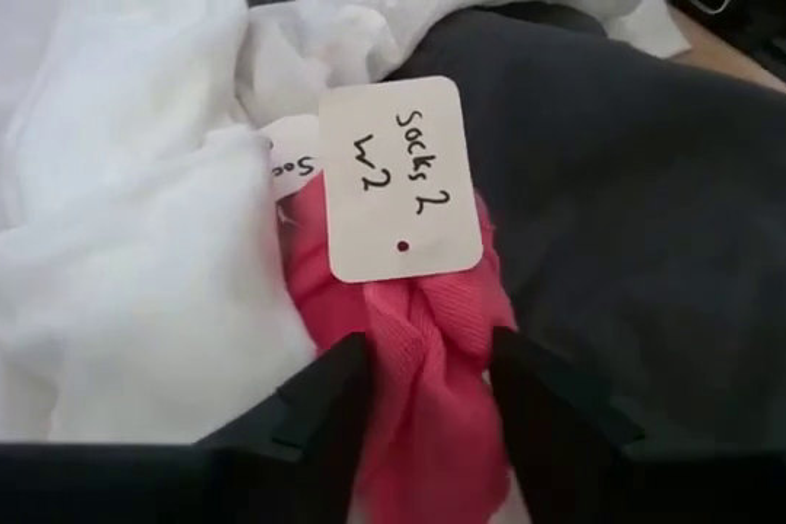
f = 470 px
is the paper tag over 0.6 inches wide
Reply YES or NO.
YES

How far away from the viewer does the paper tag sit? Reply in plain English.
The paper tag appears at a camera distance of 4.2 inches.

